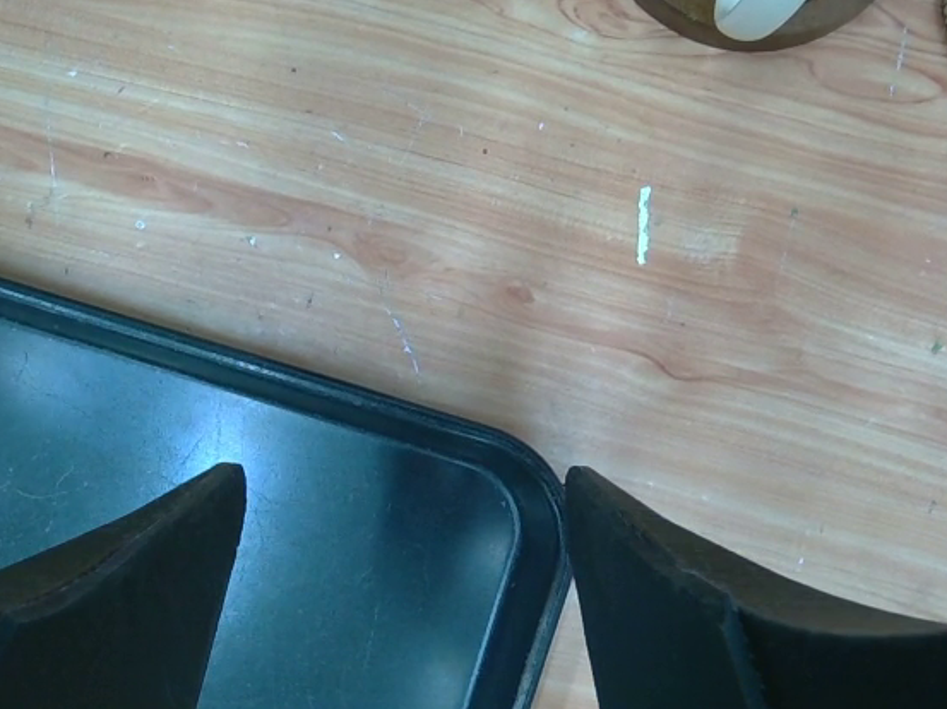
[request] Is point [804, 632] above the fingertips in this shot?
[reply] no
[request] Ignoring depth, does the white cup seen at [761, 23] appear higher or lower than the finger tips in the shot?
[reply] higher
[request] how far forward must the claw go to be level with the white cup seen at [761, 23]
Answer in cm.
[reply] 10.6 cm
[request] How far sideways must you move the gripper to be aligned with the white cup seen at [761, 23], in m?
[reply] right 0.094 m
